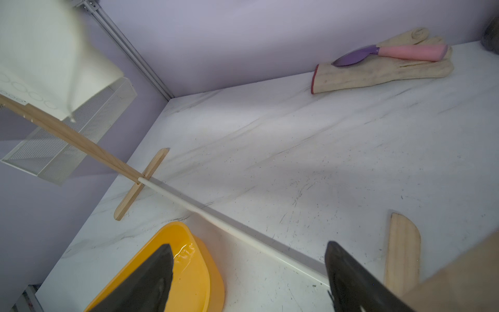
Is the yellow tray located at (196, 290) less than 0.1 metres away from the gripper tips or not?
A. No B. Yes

A

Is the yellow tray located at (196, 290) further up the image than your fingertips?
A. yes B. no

B

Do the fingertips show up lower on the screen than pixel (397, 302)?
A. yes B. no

B

